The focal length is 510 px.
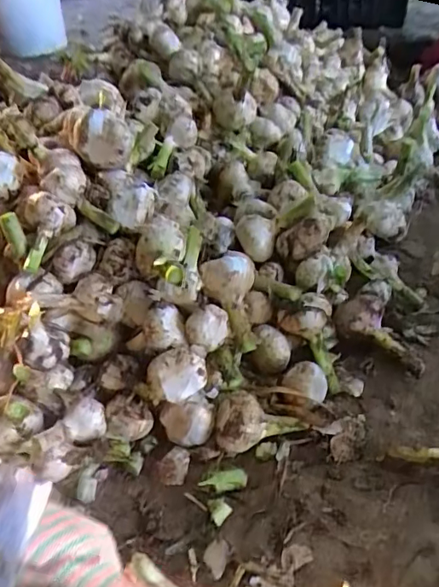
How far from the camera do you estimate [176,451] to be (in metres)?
0.51

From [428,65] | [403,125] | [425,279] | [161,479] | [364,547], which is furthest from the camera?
[428,65]

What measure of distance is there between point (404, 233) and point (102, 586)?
0.73 m

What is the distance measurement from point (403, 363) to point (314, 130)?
0.52m

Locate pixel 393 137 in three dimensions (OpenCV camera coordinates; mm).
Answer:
(325, -288, 980)

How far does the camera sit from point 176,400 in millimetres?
503

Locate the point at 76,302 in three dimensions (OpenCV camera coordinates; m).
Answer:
(-0.151, 0.010, 0.538)

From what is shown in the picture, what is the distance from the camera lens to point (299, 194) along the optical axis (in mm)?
681

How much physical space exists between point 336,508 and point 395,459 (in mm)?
77

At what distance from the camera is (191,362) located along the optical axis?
0.50 m

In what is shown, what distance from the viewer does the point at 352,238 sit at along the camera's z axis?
703 millimetres

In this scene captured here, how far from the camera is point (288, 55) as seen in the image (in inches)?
33.30

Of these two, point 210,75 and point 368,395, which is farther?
point 210,75

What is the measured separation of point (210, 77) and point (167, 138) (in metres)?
0.20

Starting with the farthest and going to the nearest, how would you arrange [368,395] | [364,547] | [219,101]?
[219,101] > [368,395] > [364,547]

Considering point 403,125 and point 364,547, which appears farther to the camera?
point 403,125

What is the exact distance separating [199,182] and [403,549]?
500mm

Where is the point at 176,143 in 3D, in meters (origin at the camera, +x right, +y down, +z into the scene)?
(-0.057, -0.199, 0.707)

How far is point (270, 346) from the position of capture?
0.57 meters

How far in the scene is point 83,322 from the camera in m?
0.55

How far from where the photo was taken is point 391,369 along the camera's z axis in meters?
0.59

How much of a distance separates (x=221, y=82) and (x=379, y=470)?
61.3 centimetres

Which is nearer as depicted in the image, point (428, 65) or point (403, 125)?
point (403, 125)
